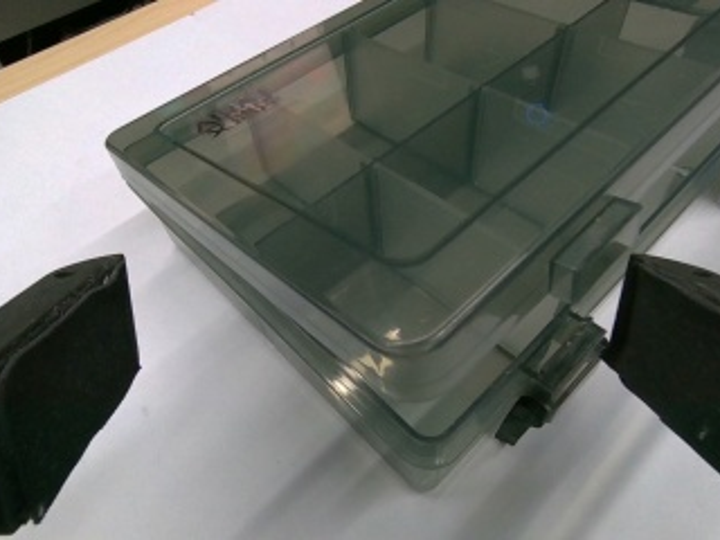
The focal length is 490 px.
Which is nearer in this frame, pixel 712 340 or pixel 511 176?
pixel 712 340

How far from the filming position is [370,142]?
20.4cm

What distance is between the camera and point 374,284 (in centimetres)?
15.6

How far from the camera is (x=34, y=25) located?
4.285ft

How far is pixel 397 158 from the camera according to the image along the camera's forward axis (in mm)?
144

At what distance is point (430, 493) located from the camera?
12.2cm

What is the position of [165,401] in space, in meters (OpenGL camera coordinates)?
(-0.058, -0.039, -0.143)

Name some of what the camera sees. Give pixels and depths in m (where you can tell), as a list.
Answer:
- latch (538, 394): 0.106 m
- box (448, 203)

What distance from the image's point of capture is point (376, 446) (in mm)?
128

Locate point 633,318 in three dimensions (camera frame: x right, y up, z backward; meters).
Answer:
(0.049, -0.009, -0.090)

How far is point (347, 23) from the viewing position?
0.185 meters

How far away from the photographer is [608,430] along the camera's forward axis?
12.8 centimetres

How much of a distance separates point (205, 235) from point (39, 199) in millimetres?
131

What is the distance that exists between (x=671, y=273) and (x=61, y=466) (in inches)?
3.96

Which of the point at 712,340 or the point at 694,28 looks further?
the point at 694,28

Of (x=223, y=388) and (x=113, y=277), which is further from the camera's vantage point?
(x=223, y=388)

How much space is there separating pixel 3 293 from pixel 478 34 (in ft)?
0.692

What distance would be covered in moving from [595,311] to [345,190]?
79 millimetres
